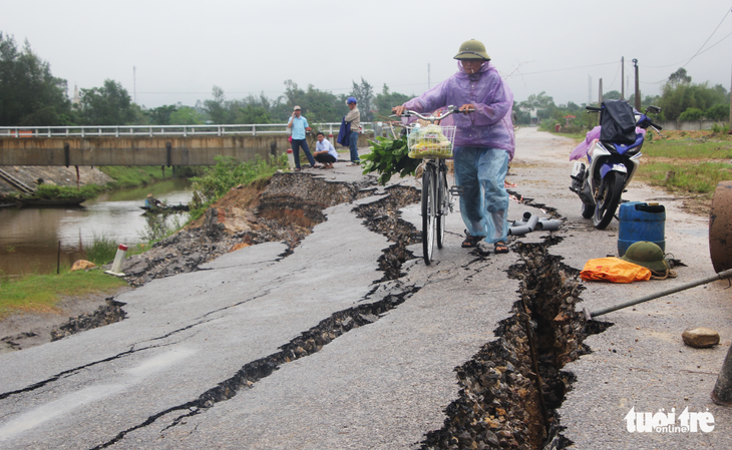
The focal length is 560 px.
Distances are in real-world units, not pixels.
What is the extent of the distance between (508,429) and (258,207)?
1143 centimetres

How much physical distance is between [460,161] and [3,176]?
39.3 meters

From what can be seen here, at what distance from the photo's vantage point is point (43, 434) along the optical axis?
2793mm

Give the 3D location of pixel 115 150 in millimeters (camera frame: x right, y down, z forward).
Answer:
(-11727, -3478, 26344)

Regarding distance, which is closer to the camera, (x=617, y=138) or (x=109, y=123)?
(x=617, y=138)

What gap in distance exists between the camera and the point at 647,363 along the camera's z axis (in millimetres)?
2902

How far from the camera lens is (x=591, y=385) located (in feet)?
8.91

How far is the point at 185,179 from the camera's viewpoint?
170 feet

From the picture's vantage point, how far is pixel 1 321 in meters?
5.69

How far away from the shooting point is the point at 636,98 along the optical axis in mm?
34250

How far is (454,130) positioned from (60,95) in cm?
6934

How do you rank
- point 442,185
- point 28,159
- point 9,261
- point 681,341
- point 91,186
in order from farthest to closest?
point 91,186
point 28,159
point 9,261
point 442,185
point 681,341

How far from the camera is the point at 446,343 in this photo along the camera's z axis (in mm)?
3354

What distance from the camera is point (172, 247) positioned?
9906mm

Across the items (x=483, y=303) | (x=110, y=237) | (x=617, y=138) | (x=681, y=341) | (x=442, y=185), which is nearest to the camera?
(x=681, y=341)

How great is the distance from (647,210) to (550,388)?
2489 mm

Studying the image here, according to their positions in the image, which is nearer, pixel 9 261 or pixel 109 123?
pixel 9 261

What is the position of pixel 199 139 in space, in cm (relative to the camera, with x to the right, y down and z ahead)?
(-763, -389, 2567)

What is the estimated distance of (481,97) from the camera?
17.1 ft

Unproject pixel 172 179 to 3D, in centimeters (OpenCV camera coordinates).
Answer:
(-1813, -424, 5278)

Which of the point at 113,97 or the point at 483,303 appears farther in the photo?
the point at 113,97

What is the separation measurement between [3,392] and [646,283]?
4517mm

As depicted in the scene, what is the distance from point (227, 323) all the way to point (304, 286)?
3.63 ft
